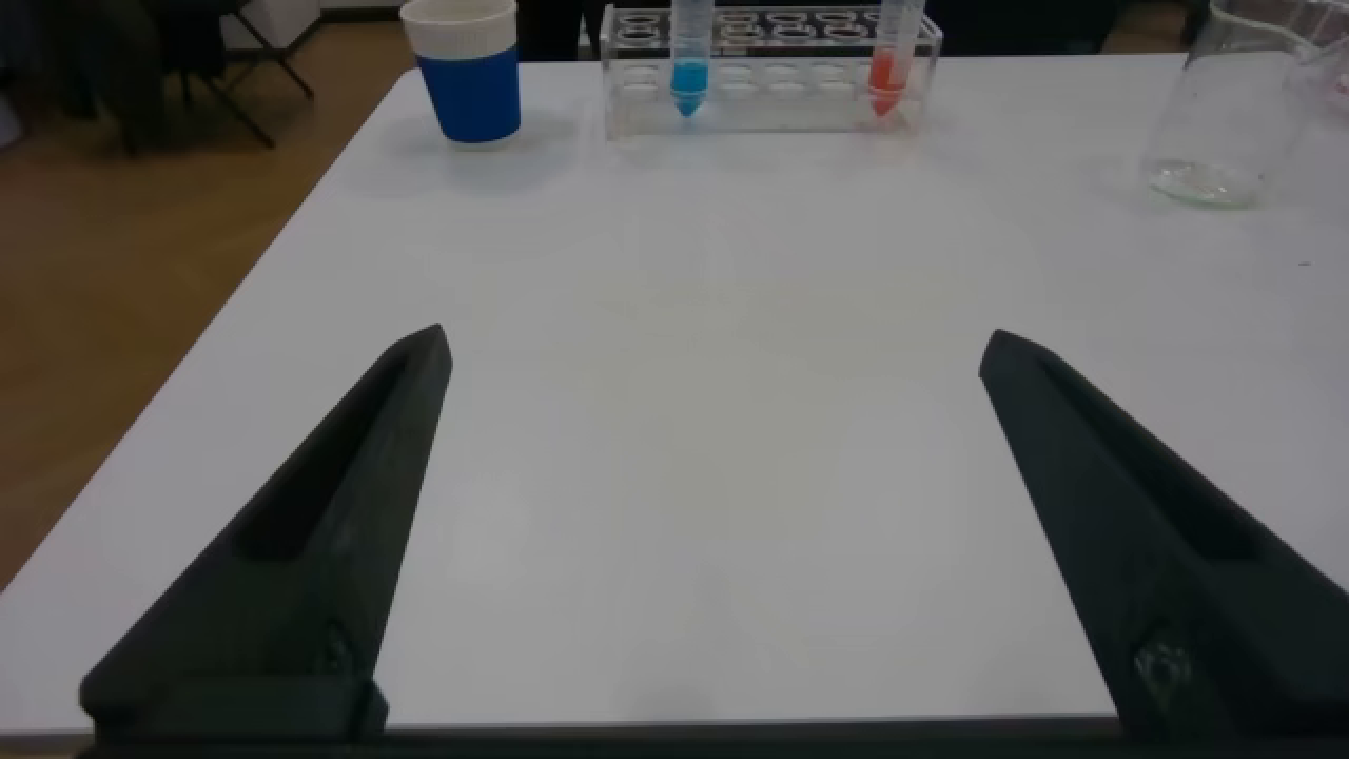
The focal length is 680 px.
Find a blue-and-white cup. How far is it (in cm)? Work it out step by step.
Position in the image: (460, 30)
Opposite edges: (423, 75), (517, 70)
Span in pixels = √((517 - 423)² + (75 - 70)²) = 94 px
Physical span ≈ 6.3 cm
Distance from the camera = focal length · physical span / span in pixels = 680 · 6.3 / 94 = 45.6 cm
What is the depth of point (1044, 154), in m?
0.487
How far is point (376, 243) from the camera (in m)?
0.411
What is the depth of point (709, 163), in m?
0.481
